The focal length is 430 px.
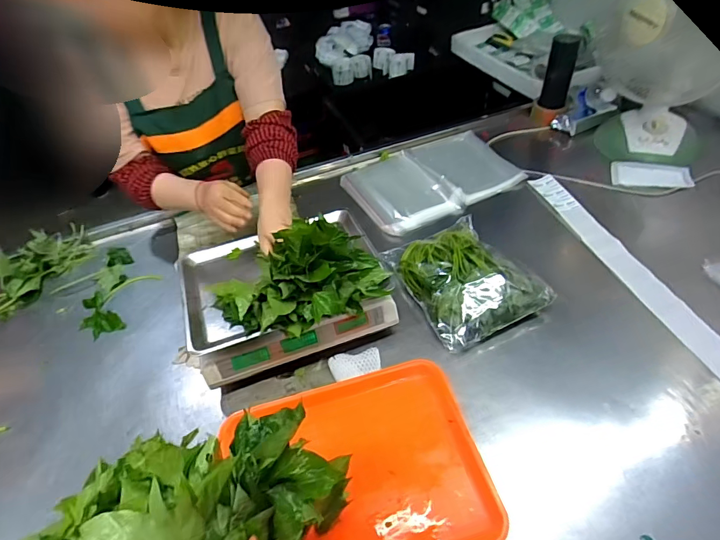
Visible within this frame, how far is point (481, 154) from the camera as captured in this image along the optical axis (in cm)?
98.8

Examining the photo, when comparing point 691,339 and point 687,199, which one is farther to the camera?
point 687,199

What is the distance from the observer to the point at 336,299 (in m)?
0.628

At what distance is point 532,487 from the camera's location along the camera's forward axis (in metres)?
0.581

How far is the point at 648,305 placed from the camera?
0.734 meters

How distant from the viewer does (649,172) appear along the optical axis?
81.7 cm

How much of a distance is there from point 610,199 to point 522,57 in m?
0.442

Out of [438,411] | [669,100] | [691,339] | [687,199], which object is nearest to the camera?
[438,411]

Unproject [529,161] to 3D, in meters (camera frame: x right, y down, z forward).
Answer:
(0.423, -0.271, 1.073)

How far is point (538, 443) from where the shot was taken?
625 millimetres

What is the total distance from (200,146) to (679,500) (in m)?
0.969

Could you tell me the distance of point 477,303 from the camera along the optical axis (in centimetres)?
70.8

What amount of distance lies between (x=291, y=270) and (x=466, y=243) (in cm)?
32.2

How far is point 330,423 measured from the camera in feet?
1.769

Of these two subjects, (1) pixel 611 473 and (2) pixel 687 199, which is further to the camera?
(2) pixel 687 199

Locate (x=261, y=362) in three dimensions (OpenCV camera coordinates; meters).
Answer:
(-0.157, 0.148, 0.683)

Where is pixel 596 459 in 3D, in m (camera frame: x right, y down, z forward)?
(0.324, 0.260, 0.589)

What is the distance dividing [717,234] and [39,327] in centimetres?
130.7

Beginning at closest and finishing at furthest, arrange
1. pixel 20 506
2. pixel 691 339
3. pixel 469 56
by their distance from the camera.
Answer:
pixel 20 506 → pixel 691 339 → pixel 469 56

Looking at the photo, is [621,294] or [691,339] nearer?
[691,339]

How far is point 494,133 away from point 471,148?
0.123 meters

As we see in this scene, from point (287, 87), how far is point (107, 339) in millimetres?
1201

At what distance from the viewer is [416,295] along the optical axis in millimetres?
776
